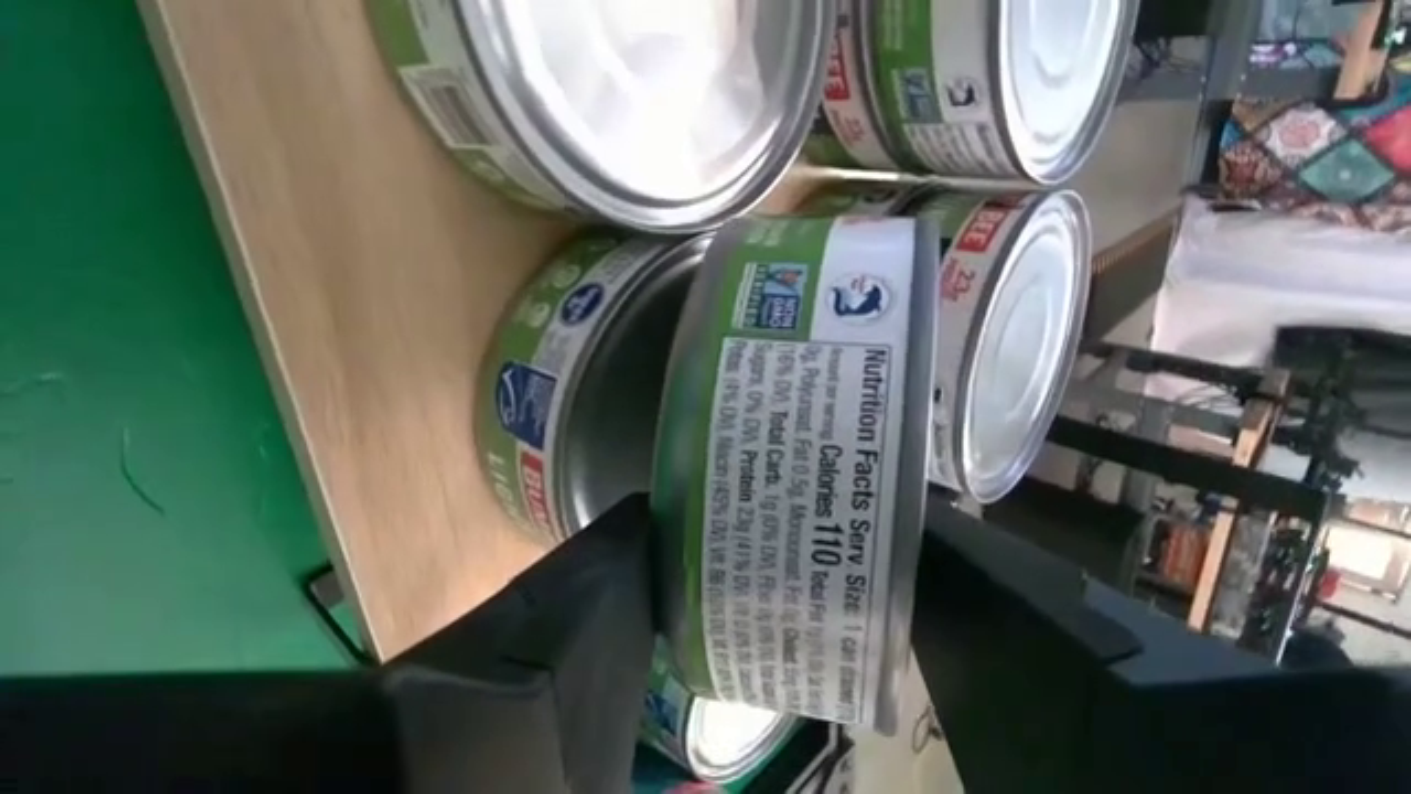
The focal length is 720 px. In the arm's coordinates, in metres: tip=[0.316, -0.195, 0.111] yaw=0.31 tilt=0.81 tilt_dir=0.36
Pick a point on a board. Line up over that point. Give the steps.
Board: pixel (289, 263)
Spot straight below the gripper: (613, 448)
Gap right in the picture ~ -0.041 m
Gap up in the picture ~ 0.035 m
Picture right, in the arm's axes = (cos(yaw), sin(yaw)) = (cos(0.31), sin(0.31)) = (0.952, 0.305)
Picture up, in the arm's axes = (-sin(yaw), cos(yaw)) = (-0.305, 0.952)
Move = gap right * picture right + gap up * picture up = -0.041 * (0.952, 0.305) + 0.035 * (-0.305, 0.952) = (-0.050, 0.021) m
Target = tip + move = (0.316, -0.195) + (-0.050, 0.021) = (0.266, -0.174) m
Length of the move = sqrt((-0.050)**2 + 0.021**2) = 0.054 m
Lined up before the move (within 0.02 m)? 0.054 >= 0.02, so no
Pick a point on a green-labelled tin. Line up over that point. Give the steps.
Green-labelled tin: pixel (805, 398)
Spot straight below the gripper: (613, 448)
Gap right in the picture ~ -0.008 m (measured in the arm's xy plane; from this camera angle, the point appears right of the landing spot)
Gap up in the picture ~ 0.024 m
Picture right, in the arm's axes = (cos(yaw), sin(yaw)) = (cos(0.31), sin(0.31)) = (0.952, 0.305)
Picture up, in the arm's axes = (-sin(yaw), cos(yaw)) = (-0.305, 0.952)
Move = gap right * picture right + gap up * picture up = -0.008 * (0.952, 0.305) + 0.024 * (-0.305, 0.952) = (-0.015, 0.020) m
Target = tip + move = (0.316, -0.195) + (-0.015, 0.020) = (0.301, -0.175) m
Length of the move = sqrt((-0.015)**2 + 0.020**2) = 0.025 m
Lined up before the move (within 0.02 m)? 0.025 >= 0.02, so no
